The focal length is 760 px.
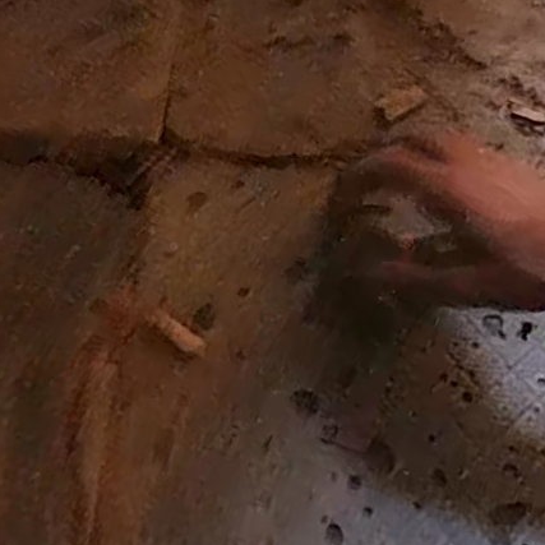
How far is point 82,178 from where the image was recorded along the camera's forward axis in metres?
0.596

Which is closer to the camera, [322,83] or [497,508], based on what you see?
[497,508]

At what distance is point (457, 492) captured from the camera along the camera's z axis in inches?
20.76

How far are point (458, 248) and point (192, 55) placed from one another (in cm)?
30.2

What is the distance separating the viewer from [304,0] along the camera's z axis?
59.0 cm

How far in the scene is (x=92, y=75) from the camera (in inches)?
23.97

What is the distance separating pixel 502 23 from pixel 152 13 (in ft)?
0.923

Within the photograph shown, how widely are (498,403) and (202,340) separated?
0.210 m

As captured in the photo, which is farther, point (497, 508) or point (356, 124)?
point (356, 124)

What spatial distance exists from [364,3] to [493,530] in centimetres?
39.3

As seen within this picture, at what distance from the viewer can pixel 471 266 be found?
1.318 feet

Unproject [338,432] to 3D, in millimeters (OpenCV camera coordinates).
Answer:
(46, 107, 541)

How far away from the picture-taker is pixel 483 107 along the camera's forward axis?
1.862ft

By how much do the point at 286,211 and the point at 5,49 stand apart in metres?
0.272

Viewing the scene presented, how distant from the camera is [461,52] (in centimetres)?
57.3

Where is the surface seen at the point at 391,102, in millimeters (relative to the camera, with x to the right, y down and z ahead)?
(92, -131, 576)

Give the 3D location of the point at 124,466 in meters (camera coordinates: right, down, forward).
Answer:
(-0.098, 0.127, 0.547)

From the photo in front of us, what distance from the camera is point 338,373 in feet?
1.797

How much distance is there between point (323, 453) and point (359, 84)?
271 mm

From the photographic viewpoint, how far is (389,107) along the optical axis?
57.6 cm
